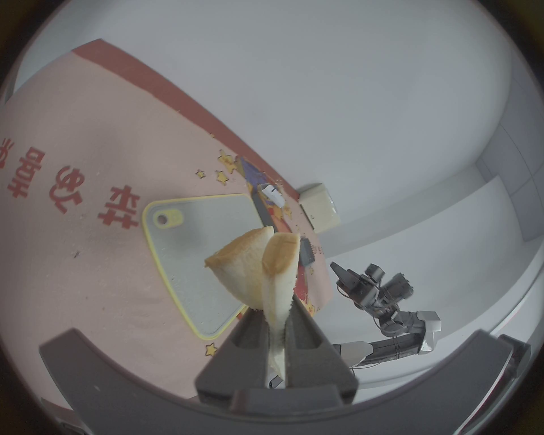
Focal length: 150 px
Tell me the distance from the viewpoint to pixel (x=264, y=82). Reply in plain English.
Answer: 33.8 cm, roughly.
